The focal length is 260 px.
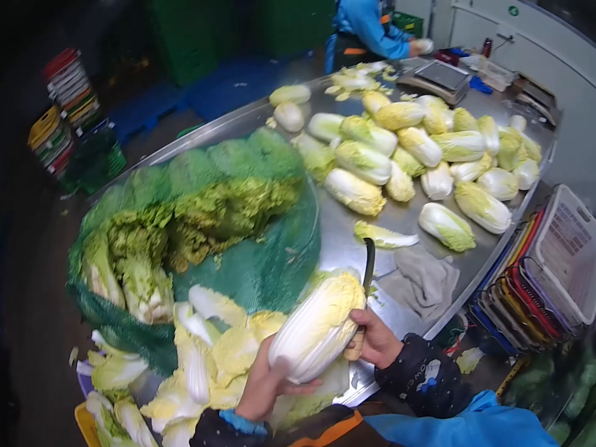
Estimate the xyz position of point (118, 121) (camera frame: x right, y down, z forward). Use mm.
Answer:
(-2556, -1408, 2809)

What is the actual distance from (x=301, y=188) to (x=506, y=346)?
1.229 meters

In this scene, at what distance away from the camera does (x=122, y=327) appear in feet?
1.518

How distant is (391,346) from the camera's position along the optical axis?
334 millimetres

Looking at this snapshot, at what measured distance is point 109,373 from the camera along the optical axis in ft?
1.558

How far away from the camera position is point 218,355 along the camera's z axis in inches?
18.86

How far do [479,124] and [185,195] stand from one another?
0.997m

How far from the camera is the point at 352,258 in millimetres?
674

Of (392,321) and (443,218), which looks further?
(443,218)

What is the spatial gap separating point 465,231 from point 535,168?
0.578m

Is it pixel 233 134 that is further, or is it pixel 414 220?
pixel 233 134

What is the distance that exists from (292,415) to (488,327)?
108.3 cm

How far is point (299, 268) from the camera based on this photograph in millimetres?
597

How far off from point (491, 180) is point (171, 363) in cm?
111.6

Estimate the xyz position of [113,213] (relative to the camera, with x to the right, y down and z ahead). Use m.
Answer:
(-0.479, -0.020, 0.549)

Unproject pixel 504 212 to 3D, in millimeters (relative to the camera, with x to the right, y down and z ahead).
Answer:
(636, -29, 616)

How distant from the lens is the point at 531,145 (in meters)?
0.775

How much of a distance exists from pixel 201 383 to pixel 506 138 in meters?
1.170

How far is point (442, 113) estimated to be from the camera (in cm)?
73.2

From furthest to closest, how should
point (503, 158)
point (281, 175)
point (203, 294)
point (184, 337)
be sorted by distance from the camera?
point (503, 158), point (281, 175), point (203, 294), point (184, 337)

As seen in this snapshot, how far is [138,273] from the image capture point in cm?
56.0

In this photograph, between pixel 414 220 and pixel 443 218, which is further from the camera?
pixel 414 220

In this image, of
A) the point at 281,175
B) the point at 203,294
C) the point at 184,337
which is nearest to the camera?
the point at 184,337
